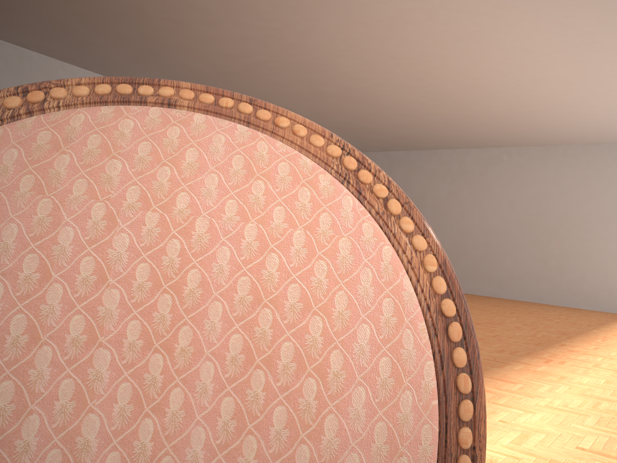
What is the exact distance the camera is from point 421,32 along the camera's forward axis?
24.7 feet

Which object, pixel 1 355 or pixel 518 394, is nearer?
pixel 1 355

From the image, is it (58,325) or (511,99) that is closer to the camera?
(58,325)

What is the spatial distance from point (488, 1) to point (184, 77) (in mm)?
6367

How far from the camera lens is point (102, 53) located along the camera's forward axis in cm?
980

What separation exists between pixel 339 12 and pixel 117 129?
7486mm

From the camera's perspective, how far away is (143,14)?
25.7 ft

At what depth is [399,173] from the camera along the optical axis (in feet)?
52.7

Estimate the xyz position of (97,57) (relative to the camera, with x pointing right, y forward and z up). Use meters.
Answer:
(-3.96, 10.04, 3.39)

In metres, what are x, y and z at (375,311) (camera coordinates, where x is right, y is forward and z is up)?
(0.04, 0.28, -0.04)

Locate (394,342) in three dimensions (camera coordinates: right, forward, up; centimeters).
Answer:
(5, 28, -6)

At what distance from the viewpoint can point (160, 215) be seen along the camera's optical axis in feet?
0.92

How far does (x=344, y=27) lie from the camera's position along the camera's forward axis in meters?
7.61

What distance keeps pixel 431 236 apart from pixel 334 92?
35.8 feet

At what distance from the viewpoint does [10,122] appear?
0.30 m

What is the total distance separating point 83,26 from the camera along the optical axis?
8.53 metres

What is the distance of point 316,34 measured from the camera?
7.96 metres

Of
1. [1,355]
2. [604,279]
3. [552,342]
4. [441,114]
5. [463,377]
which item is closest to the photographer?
[1,355]

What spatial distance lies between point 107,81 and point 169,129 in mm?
58

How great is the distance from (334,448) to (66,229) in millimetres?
173

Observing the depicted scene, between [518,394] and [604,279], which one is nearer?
[518,394]

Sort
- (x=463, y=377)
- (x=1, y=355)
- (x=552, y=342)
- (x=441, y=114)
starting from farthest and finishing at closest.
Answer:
(x=441, y=114), (x=552, y=342), (x=463, y=377), (x=1, y=355)
